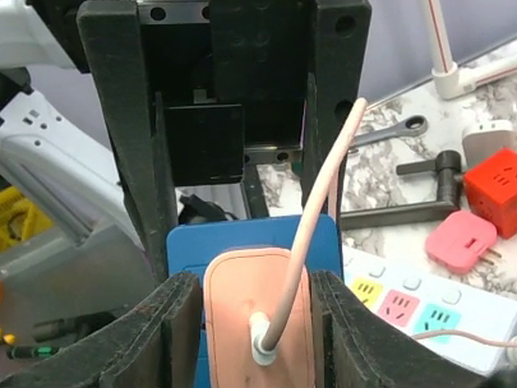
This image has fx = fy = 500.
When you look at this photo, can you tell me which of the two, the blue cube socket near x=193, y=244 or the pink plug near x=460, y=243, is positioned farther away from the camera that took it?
The pink plug

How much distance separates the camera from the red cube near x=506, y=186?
Approx. 49.5 cm

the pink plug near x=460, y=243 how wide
Approx. 7.4 cm

